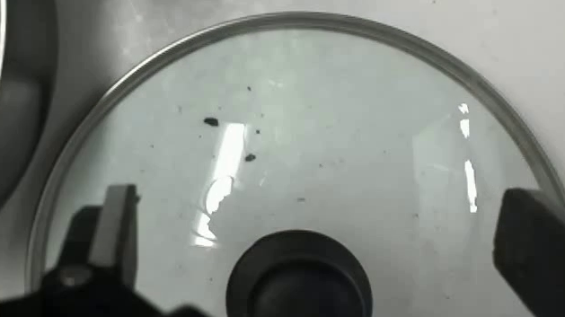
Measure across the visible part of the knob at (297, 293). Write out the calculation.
Real span: about 5.6 cm
Edge pixels: (226, 303), (368, 285)
Apparent span = sqrt((368 - 226)^2 + (303 - 285)^2) = 143 px
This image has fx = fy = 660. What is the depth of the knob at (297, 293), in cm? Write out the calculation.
Depth = focal length * real span / apparent span = 660 * 5.6 / 143 = 25.8 cm
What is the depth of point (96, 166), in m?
0.32
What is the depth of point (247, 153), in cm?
30.9
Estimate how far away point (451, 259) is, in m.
0.30
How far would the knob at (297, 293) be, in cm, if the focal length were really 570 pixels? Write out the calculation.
Depth = focal length * real span / apparent span = 570 * 5.6 / 143 = 22.3 cm
